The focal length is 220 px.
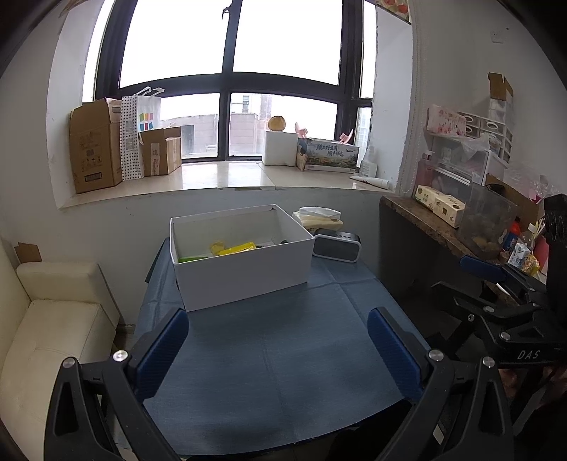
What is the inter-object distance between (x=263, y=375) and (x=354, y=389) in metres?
0.152

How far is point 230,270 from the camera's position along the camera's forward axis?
0.392m

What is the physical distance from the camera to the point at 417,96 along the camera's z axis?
24.53 inches

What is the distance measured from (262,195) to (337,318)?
0.482 metres

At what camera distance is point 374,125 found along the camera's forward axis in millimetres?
904

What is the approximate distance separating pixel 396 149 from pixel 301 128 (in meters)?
0.539

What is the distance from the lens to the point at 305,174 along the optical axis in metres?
0.945

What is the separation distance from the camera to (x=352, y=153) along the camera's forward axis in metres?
1.031

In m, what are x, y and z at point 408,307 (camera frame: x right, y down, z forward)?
(0.859, 0.411, 1.227)

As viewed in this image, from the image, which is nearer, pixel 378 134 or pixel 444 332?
pixel 378 134

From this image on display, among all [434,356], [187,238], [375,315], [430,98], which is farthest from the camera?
[430,98]

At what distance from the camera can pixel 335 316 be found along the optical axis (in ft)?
1.383

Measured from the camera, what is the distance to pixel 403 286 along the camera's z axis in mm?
1250

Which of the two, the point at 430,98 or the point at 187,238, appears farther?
the point at 430,98

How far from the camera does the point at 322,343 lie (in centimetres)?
36.3

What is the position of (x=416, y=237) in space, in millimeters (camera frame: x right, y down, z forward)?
(765, -44, 1039)

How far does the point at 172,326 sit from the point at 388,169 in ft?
3.412
